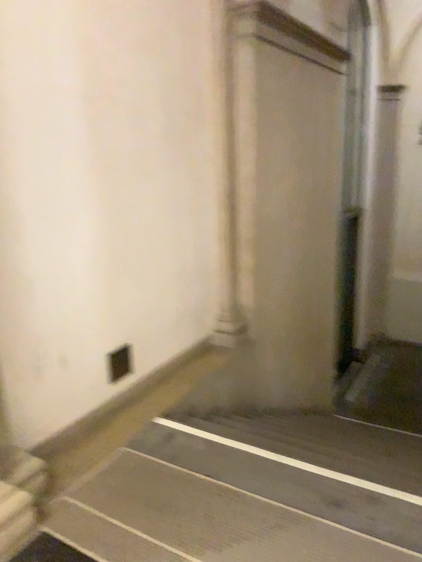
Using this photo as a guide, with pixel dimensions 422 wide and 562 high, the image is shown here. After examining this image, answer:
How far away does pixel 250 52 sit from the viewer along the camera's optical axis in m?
3.49

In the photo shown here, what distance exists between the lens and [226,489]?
220 cm

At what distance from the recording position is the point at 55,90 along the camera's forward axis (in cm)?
231

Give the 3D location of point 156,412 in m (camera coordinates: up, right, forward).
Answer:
(-0.83, -0.35, 2.94)

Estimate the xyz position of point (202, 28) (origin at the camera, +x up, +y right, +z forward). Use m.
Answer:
(1.76, -0.07, 3.31)

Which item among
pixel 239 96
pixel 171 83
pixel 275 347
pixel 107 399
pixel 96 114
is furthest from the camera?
pixel 275 347

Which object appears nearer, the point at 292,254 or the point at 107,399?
the point at 107,399

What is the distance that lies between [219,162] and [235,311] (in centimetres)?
121

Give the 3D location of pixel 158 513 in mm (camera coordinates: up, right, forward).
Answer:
(-1031, -236, 2068)

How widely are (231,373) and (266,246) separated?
108cm

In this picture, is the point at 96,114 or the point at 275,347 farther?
the point at 275,347

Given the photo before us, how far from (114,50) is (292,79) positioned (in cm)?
193

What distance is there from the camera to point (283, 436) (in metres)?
3.30

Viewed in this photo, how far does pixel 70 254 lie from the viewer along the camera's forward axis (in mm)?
2502

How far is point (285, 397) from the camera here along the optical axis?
175 inches

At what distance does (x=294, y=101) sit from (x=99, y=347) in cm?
276

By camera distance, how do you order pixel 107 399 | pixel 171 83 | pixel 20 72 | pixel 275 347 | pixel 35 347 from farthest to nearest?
pixel 275 347 → pixel 171 83 → pixel 107 399 → pixel 35 347 → pixel 20 72

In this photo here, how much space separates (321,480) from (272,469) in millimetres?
238

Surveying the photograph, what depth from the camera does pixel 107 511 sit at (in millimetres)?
2094

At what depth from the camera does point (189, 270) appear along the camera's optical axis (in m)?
3.50

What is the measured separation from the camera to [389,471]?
2.56 m

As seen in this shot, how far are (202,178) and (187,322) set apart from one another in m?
1.10

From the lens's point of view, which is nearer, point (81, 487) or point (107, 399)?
point (81, 487)
